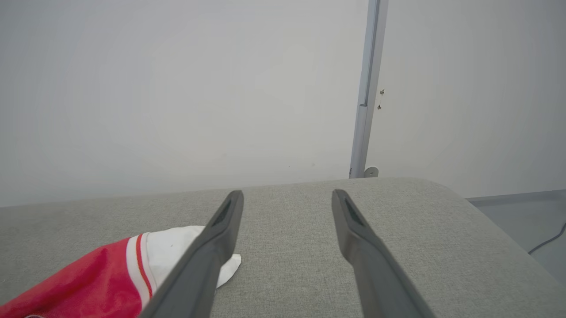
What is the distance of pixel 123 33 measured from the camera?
406 millimetres

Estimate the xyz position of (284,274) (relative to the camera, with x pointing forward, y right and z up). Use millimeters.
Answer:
(243, 1, -129)

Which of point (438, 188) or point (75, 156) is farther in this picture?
point (75, 156)

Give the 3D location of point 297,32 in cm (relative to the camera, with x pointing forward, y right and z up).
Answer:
(43.5, 2.8, 25.2)

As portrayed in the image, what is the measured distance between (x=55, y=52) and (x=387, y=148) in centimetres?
80.2

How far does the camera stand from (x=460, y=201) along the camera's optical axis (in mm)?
360

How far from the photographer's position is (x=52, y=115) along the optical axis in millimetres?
456

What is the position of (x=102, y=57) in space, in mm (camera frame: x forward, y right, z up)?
(419, -355, 200)

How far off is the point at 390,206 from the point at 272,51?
14.31 inches

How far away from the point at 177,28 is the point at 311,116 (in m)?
0.324

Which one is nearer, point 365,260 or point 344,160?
point 365,260

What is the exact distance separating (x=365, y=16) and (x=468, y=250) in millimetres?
435

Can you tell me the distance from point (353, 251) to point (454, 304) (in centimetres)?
22.3

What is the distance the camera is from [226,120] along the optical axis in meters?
0.500

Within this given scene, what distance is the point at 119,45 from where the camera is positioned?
41.4cm

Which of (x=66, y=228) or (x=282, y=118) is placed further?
(x=282, y=118)

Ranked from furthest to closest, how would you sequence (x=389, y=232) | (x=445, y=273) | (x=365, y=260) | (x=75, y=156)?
(x=75, y=156) → (x=389, y=232) → (x=445, y=273) → (x=365, y=260)

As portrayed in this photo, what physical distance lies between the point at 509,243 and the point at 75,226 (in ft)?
2.049

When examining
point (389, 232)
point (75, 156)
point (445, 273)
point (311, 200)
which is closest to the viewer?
point (445, 273)

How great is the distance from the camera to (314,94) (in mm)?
492

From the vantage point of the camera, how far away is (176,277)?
0.063 meters

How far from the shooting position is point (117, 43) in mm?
412

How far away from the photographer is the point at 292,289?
22.9cm
